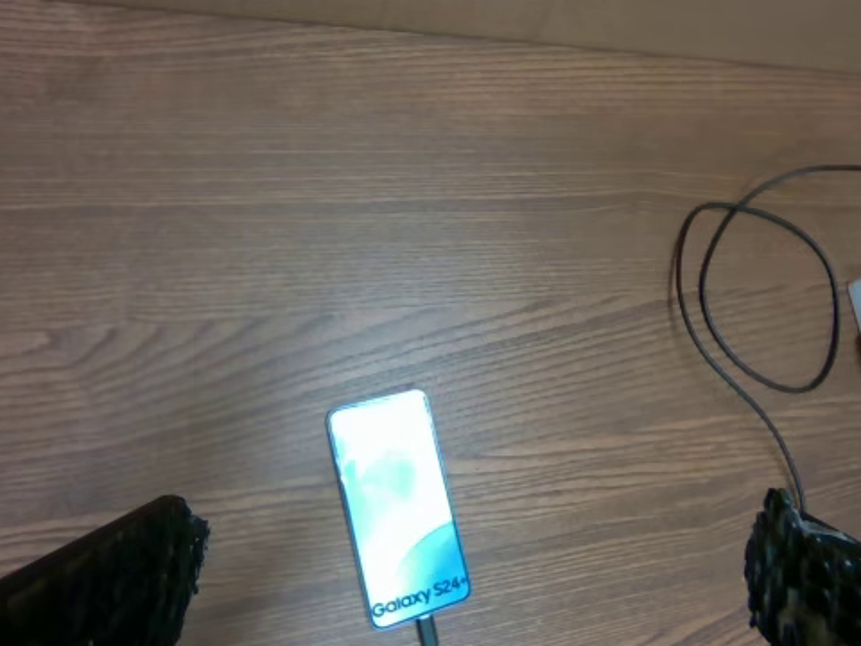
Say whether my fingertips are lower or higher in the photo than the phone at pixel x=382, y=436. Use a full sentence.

In the photo, the fingertips appear lower than the phone at pixel x=382, y=436.

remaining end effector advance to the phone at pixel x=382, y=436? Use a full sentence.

For the fingertips to be even with the phone, the arm must advance 0.282 metres.

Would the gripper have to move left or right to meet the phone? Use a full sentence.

The lateral correction needed for the phone is to the left.

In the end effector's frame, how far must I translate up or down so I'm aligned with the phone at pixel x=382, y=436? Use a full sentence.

In the end effector's frame, the vertical correction needed to align with the phone at pixel x=382, y=436 is 0.194 metres down.

